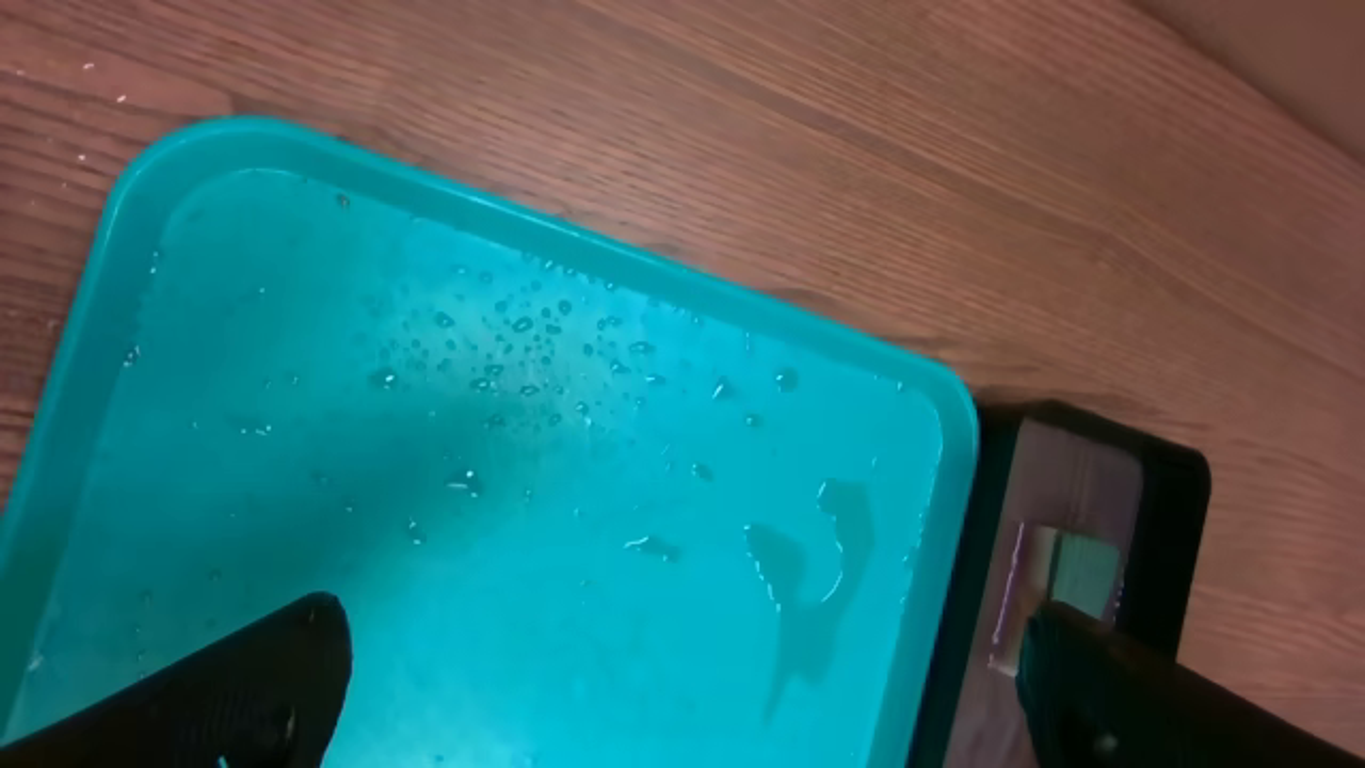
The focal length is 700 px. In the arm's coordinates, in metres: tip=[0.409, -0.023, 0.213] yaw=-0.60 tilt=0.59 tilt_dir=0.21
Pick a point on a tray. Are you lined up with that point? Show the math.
Tray: at (410, 404)
Where the gripper would land: (466, 446)
Gap right in the picture ≈ -0.022 m
Gap up in the picture ≈ 0.018 m
Picture right, in the arm's axes = (cos(yaw), sin(yaw)) = (cos(-0.60), sin(-0.60)) = (0.825, -0.565)
Picture up, in the arm's axes = (-sin(yaw), cos(yaw)) = (0.565, 0.825)
Move = gap right * picture right + gap up * picture up = -0.022 * (0.825, -0.565) + 0.018 * (0.565, 0.825) = (-0.008, 0.027) m
New position = tip + move = (0.409, -0.023) + (-0.008, 0.027) = (0.401, 0.004) m
Length of the move = sqrt((-0.008)^2 + 0.027^2) = 0.028 m
Lined up (within 0.02 m)? 0.028 >= 0.02, so no
